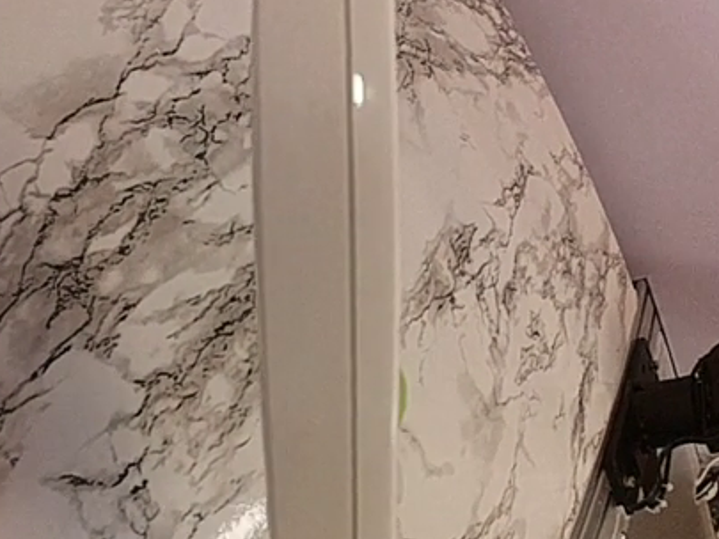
Relative to the camera, is the surface at column 185, row 227 farther off than the surface at column 18, row 371?
yes
What distance is the surface at column 77, row 123 from the camera at? Tell me briefly.
The surface at column 77, row 123 sits 18.6cm from the camera.
Which has the lower depth value, the surface at column 288, row 217 or the surface at column 632, row 383? Use a full sentence.
From the camera's viewpoint, the closer of the surface at column 288, row 217 and the surface at column 632, row 383 is the surface at column 288, row 217.
